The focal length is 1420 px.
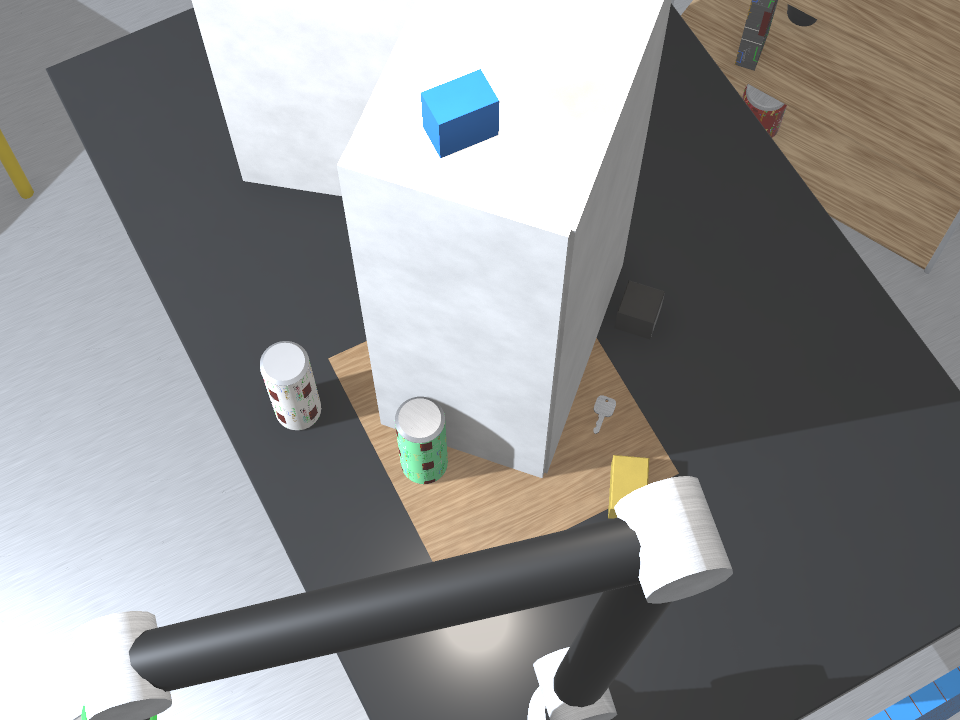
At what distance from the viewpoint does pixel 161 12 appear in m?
3.020

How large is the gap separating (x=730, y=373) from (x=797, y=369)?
79 mm

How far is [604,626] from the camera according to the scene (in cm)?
111.1

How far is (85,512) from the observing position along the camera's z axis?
2547 millimetres

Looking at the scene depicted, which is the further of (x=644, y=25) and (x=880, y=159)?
(x=880, y=159)

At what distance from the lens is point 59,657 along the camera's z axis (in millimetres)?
2437

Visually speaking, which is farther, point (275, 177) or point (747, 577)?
point (275, 177)

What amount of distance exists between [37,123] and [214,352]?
1.444m

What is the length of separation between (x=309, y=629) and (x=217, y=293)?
0.775 meters

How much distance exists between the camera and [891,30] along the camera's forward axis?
2371 millimetres

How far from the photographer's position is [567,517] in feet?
5.199

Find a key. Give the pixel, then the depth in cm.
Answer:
(603, 410), 163.6 cm

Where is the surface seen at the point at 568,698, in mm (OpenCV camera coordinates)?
(81, 311, 1304)

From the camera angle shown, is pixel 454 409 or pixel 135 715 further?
pixel 454 409

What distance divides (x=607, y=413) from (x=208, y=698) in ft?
3.636

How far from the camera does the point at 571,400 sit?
161.3 cm

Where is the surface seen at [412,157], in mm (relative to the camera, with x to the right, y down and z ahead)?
(-54, -163, 1143)

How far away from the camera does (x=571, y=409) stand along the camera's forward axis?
5.381 ft
